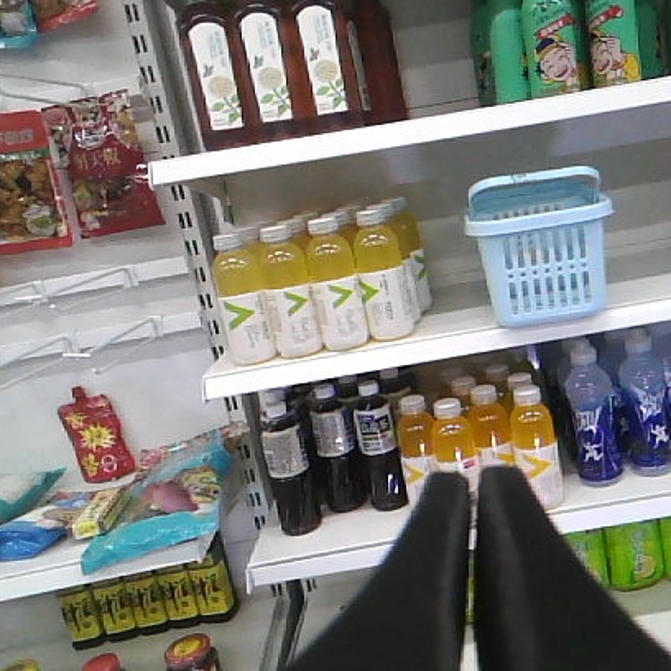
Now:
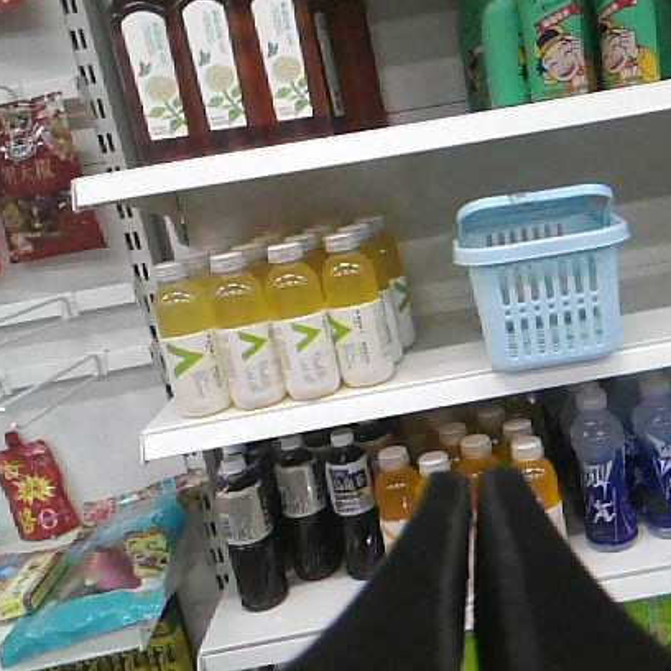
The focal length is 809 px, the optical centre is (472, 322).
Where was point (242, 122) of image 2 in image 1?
[289, 115]
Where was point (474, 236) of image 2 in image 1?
[482, 213]
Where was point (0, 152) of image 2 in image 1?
[74, 141]
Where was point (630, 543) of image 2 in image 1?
[616, 479]
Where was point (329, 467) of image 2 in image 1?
[357, 413]
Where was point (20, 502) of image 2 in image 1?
[85, 448]
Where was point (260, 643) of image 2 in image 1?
[300, 559]
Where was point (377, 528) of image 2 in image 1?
[398, 466]
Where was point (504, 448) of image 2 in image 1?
[507, 396]
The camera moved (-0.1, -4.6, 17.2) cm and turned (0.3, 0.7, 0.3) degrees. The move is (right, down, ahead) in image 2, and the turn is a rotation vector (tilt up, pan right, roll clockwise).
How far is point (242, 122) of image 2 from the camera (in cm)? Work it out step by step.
In image 1: (289, 115)
Lens distortion: small
Without the rotation = (289, 115) rotated by (-0.3, -0.7, -0.3) degrees = (278, 120)
Shift in x = 278 - 242 = 36 px
Pixels from centre = 278 - 472 = -194 px
Depth = (focal length * move right - pixels from centre * move ahead) / shift = (809 * (-0.1) - (-194) * 17.2) / 36 = (-80.9 - (-3336.8)) / 36 = 3255.9 / 36 = 90.4 cm
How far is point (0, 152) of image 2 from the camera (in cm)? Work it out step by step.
In image 1: (74, 141)
Lens distortion: small
Without the rotation = (74, 141) rotated by (-0.3, -0.7, -0.3) degrees = (61, 146)
Shift in x = 61 - 0 = 61 px
Pixels from centre = 61 - 472 = -411 px
Depth = (focal length * move right - pixels from centre * move ahead) / shift = (809 * (-0.1) - (-411) * 17.2) / 61 = (-80.9 - (-7069.2)) / 61 = 6988.3 / 61 = 114.6 cm
